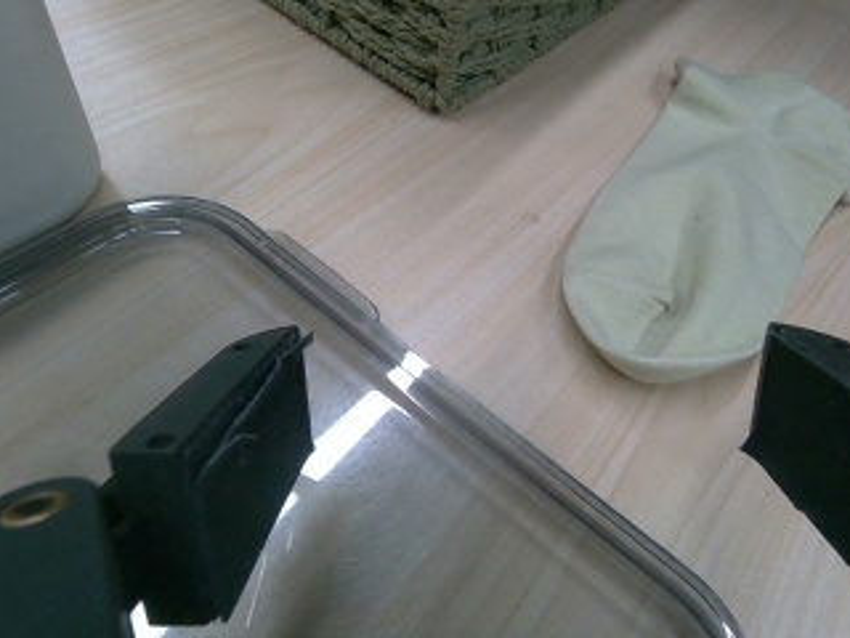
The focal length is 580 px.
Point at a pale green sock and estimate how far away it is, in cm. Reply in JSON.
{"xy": [723, 211], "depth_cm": 21.1}
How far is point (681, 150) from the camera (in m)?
0.23
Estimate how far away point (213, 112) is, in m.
0.19
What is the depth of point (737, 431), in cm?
16.2
